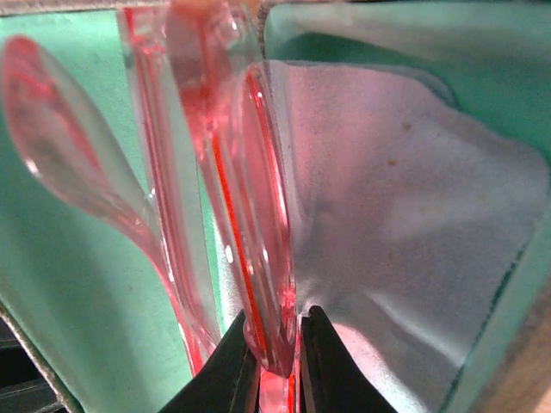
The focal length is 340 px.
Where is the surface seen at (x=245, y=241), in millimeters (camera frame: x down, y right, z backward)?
(10, -8, -97)

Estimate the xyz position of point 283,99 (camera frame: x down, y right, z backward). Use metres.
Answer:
(-0.026, 0.002, -0.082)

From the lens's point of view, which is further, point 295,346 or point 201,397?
point 295,346

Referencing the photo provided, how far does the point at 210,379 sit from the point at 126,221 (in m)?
0.068

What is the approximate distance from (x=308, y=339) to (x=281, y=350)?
14mm

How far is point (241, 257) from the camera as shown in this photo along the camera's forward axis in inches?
3.88

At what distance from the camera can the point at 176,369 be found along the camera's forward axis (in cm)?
13.5

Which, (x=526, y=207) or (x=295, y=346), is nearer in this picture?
(x=526, y=207)

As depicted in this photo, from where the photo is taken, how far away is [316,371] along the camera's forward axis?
0.062 meters

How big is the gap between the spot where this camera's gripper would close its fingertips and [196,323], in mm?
37

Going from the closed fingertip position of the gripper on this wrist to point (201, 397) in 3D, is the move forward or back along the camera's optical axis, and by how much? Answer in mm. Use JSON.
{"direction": "back", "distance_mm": 43}

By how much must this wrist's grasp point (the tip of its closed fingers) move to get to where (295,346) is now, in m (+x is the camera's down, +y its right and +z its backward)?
(0.005, 0.004, 0.008)

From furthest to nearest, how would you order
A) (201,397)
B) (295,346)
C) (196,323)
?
1. (196,323)
2. (295,346)
3. (201,397)

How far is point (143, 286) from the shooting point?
0.398ft

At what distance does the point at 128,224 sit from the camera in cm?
10.9

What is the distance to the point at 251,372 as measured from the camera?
0.225ft

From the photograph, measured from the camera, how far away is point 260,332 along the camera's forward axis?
0.276 feet

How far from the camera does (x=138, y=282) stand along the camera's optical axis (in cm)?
12.1

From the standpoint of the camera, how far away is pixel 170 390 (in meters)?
0.138

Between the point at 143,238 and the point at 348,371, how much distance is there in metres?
0.079

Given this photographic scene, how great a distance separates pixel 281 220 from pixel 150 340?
0.254 ft

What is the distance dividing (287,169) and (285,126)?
0.011m

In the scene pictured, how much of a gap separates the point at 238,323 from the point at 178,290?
4.1 centimetres

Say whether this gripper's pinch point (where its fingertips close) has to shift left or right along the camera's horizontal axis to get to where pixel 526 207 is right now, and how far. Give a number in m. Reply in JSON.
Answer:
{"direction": "right", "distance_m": 0.040}

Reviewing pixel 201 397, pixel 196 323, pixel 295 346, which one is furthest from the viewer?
pixel 196 323

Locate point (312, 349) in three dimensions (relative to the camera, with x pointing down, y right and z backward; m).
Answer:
(0.030, 0.008, -0.069)
